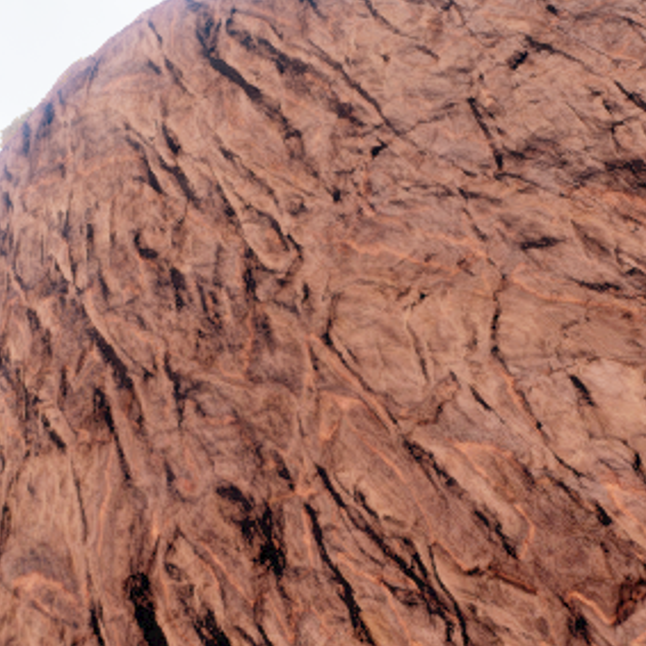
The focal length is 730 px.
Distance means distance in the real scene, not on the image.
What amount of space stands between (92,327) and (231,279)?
130cm

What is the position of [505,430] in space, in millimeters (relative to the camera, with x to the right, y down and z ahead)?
(891, 547, 3612)

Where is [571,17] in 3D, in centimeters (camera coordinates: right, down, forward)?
(159, -193, 515)

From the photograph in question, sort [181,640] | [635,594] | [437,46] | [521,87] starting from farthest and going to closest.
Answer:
[437,46] > [521,87] > [181,640] > [635,594]

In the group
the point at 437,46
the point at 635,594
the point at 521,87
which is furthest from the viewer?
the point at 437,46

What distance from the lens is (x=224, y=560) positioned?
3807mm

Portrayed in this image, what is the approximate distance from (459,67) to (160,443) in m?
3.18

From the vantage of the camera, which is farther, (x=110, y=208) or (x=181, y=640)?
(x=110, y=208)

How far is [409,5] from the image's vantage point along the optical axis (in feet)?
18.5

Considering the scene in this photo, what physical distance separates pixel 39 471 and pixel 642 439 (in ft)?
12.9

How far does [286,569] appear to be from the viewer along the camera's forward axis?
3.62 m

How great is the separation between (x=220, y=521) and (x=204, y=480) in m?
0.33

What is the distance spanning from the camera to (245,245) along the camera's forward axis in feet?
16.9

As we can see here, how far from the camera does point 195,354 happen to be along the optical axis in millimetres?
4800

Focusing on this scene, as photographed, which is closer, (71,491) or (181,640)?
(181,640)

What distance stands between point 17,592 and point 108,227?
2972mm

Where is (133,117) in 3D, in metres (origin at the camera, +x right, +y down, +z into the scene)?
(-1.66, -1.73, 6.55)

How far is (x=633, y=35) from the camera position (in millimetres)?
4936

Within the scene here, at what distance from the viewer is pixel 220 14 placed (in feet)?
21.6

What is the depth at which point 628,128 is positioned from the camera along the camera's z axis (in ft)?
15.1

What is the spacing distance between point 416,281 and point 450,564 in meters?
1.72

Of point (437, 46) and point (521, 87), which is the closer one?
point (521, 87)

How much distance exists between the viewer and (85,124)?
700 centimetres
